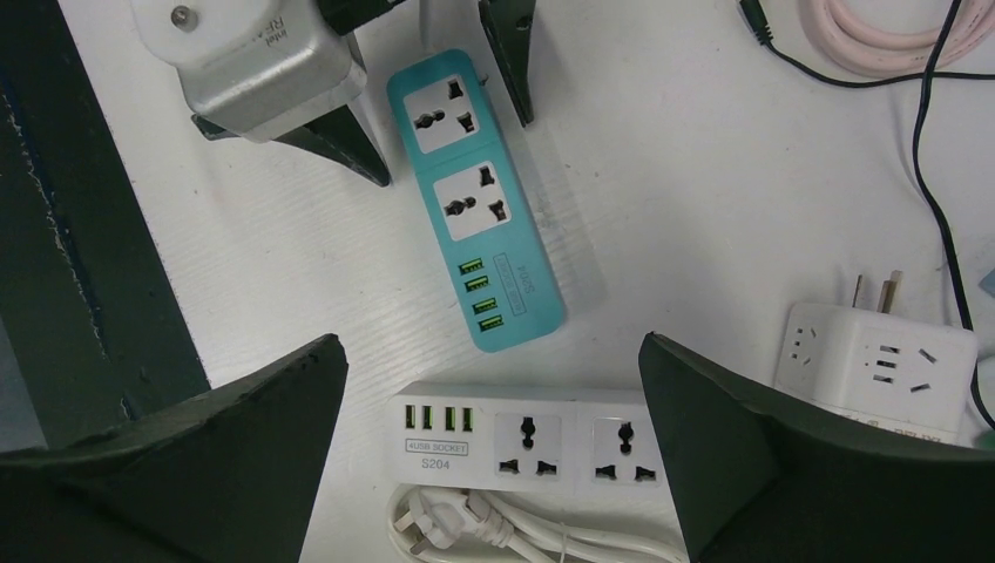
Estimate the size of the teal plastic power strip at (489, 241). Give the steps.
Real span ≈ 15.8 cm
Endpoints: (424, 61), (525, 341)
Apparent span = √((525 − 424)² + (341 − 61)²) = 298 px
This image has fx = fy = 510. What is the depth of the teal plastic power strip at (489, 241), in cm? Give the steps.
Distance from the camera = focal length × real span / apparent span = 510 × 15.8 / 298 = 27.0 cm
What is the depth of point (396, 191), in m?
0.300
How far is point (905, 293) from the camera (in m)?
0.255
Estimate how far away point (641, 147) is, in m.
0.278
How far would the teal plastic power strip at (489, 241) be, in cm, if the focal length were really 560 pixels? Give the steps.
Distance from the camera = focal length × real span / apparent span = 560 × 15.8 / 298 = 29.7 cm
